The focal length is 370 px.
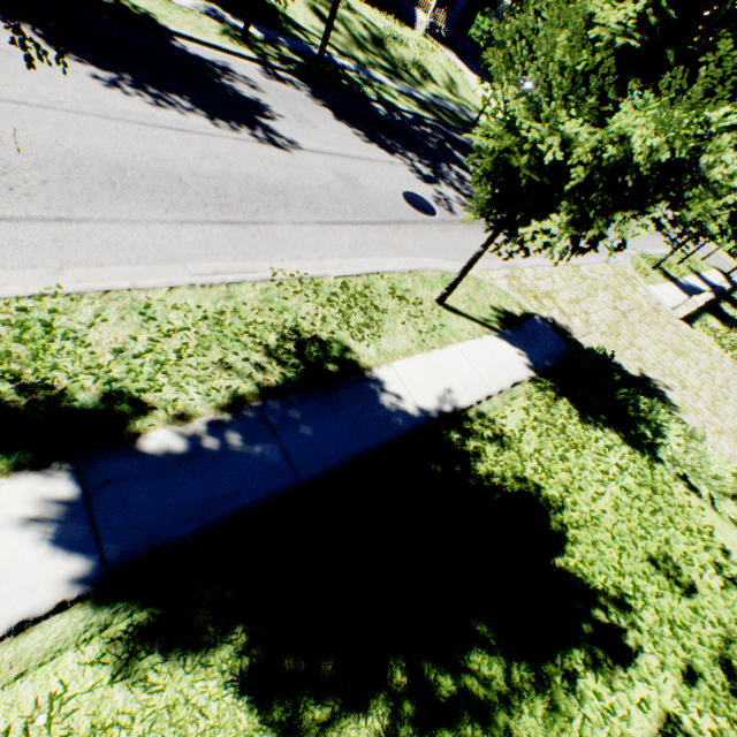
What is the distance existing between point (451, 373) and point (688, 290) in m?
20.3

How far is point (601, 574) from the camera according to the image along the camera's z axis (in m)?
4.94

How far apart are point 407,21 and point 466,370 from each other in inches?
1339

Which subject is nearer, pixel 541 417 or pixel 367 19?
pixel 541 417

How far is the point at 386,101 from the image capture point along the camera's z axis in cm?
1461

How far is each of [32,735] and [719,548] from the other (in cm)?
877

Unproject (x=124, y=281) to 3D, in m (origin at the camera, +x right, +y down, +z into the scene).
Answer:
(-3.00, -1.07, 4.54)

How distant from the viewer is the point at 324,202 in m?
8.05

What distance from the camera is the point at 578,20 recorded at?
4156 mm

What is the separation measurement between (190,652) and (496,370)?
6.07m

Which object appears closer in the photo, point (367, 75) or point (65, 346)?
point (65, 346)

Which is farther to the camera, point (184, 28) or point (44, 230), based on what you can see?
point (184, 28)

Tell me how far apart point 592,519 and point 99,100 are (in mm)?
10815

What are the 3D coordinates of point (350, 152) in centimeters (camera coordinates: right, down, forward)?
(-50, -602, 1028)

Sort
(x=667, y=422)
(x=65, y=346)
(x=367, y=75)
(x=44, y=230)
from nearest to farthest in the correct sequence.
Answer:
1. (x=65, y=346)
2. (x=44, y=230)
3. (x=667, y=422)
4. (x=367, y=75)

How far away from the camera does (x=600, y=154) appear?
14.2 ft

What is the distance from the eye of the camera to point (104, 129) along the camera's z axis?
6.20 metres

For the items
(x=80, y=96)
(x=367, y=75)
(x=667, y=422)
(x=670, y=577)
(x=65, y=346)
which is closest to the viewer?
(x=65, y=346)

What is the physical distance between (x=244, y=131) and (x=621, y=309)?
12753 millimetres

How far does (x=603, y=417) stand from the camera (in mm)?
7785

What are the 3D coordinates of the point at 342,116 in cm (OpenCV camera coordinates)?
(-82, -799, 1170)

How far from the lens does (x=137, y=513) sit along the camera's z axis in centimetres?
324

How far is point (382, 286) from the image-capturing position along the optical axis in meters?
6.98
